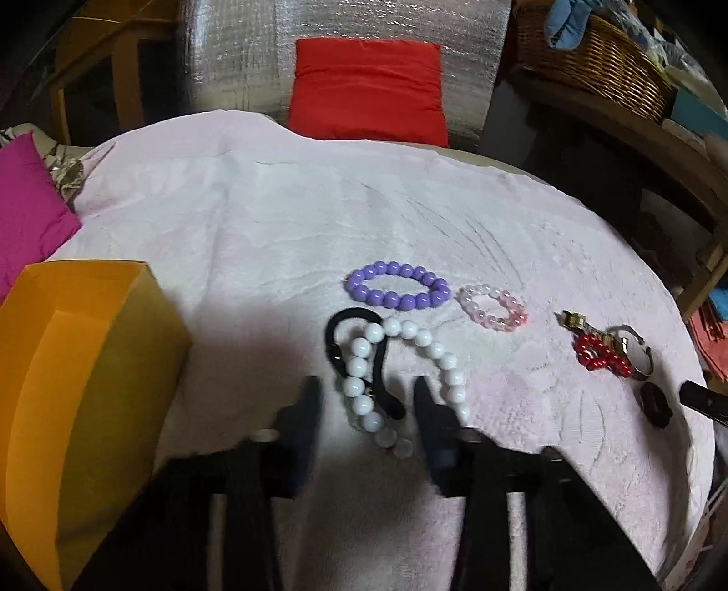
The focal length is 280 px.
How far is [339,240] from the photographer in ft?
0.699

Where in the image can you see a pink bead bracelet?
(493, 307)

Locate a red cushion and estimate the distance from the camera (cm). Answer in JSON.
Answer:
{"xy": [368, 86], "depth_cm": 51.7}

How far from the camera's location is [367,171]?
0.319 metres

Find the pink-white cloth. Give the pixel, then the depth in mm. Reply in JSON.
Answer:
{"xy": [272, 227], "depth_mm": 222}

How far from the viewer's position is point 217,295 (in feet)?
0.541

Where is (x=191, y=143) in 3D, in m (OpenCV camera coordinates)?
(-0.291, -0.287, 0.344)

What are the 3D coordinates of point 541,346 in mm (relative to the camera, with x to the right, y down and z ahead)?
(119, 23, 159)

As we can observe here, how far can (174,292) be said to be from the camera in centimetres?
16.8

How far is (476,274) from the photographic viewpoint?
19.9 cm

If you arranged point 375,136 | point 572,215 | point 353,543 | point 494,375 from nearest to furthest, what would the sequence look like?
point 353,543 → point 494,375 → point 572,215 → point 375,136

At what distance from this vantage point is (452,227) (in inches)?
9.55

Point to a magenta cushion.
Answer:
(27, 213)

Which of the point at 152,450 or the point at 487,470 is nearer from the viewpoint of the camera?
the point at 487,470

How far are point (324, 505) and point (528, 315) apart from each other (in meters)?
0.176

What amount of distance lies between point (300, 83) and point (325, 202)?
562 mm

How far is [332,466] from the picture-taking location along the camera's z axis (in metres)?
0.109

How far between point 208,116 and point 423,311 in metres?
0.557

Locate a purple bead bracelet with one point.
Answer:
[398, 286]

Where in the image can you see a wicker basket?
[596, 46]

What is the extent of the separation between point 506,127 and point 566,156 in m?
0.232

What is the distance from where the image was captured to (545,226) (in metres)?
0.281

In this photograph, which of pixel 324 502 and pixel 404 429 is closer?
pixel 324 502
